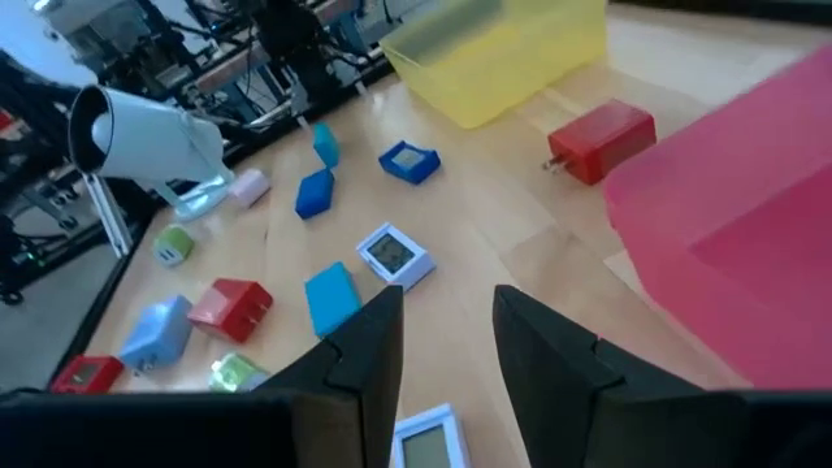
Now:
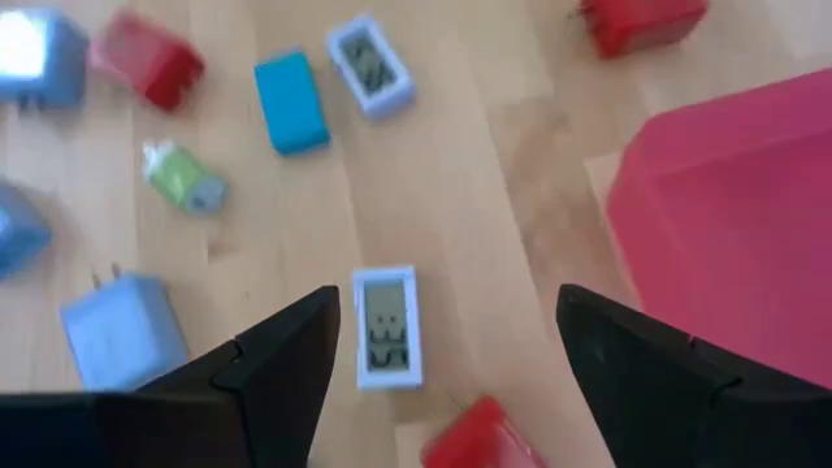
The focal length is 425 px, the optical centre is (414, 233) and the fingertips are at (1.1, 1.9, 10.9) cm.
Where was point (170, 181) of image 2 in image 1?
[227, 381]
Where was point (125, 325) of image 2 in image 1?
out of view
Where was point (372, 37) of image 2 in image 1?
[392, 234]
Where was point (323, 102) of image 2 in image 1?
[359, 293]
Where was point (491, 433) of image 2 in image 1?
out of view
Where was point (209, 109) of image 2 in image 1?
[274, 334]
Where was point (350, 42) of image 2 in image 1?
[376, 243]
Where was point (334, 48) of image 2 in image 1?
[365, 252]
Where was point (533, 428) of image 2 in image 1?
out of view
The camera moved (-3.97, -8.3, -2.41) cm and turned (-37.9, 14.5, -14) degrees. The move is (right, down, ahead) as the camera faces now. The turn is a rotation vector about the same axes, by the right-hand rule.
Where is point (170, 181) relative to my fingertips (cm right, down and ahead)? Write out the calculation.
Match in image 1: (227, 381)
Lens distortion: small
With the camera's turn undone = (227, 381) rotated by (37.9, -14.5, 14) degrees = (68, 13)
Shift in y = 13 - 181 = -168 px
Pixels from centre = 13 - 233 = -220 px
Depth = (focal length * move down - pixels from centre * move ahead) / shift = (425 * (-8.3) - (-220) * (-2.41)) / (-168) = (-3527.5 - 530.2) / (-168) = -4057.7 / (-168) = 24.2 cm
Right of the camera = (x - centre x) * depth / focal length = (170 - 414) * 24.2 / 425 = -13.9 cm
Down from the camera = (y - centre y) * depth / focal length = (181 - 233) * 24.2 / 425 = -3.0 cm
From the fingertips = (right, down, depth) - fingertips = (-13.9, -3.0, 24.2) - (1.1, 1.9, 10.9) = (-15.0, -4.9, 13.3) cm
Between the fingers? no
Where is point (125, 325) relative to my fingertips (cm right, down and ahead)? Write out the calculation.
Match in image 1: out of view, so can't triangulate
Depth by eye ~ 22.9 cm
Right of the camera ~ -15.8 cm
Down from the camera ~ 5.0 cm
From the fingertips = (right, down, depth) - fingertips = (-15.8, 5.0, 22.9) - (1.1, 1.9, 10.9) = (-16.9, 3.1, 12.0) cm
Between the fingers? no
